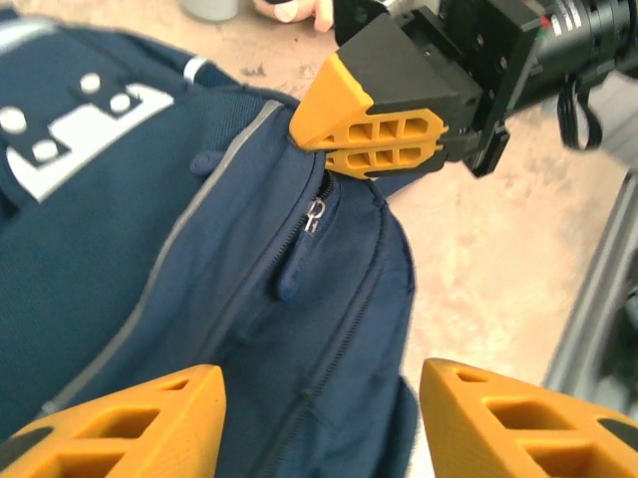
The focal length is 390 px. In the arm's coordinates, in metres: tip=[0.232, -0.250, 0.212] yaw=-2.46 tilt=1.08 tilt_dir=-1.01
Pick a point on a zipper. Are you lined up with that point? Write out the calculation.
Zipper: at (317, 214)
Spot straight below the gripper: (248, 457)
Gap right in the picture ~ 0.010 m
Gap up in the picture ~ 0.083 m
Picture right, in the arm's axes = (cos(yaw), sin(yaw)) = (cos(-2.46), sin(-2.46)) = (-0.777, -0.630)
Picture up, in the arm's axes = (-sin(yaw), cos(yaw)) = (0.630, -0.777)
Move = gap right * picture right + gap up * picture up = 0.010 * (-0.777, -0.630) + 0.083 * (0.630, -0.777) = (0.045, -0.071) m
Target = tip + move = (0.232, -0.250) + (0.045, -0.071) = (0.277, -0.321) m
Length of the move = sqrt(0.045**2 + (-0.071)**2) = 0.084 m
Lined up (within 0.02 m)? 0.084 >= 0.02, so no
